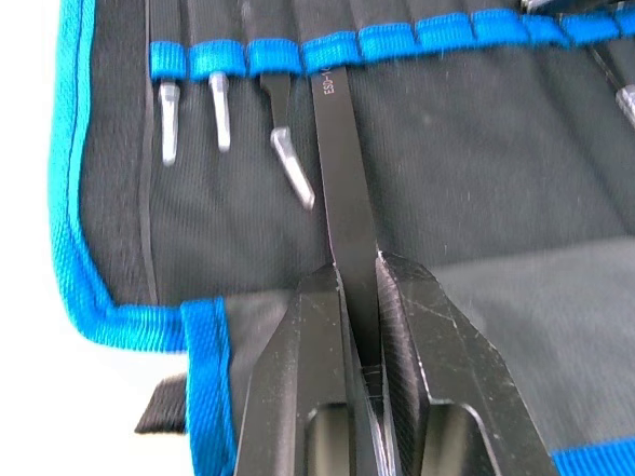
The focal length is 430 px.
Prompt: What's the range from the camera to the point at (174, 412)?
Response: about 3.7in

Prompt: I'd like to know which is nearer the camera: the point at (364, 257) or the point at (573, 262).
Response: the point at (364, 257)

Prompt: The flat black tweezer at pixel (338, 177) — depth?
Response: about 4.1in

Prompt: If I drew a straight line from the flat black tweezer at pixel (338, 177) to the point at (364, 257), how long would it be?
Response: about 0.8in

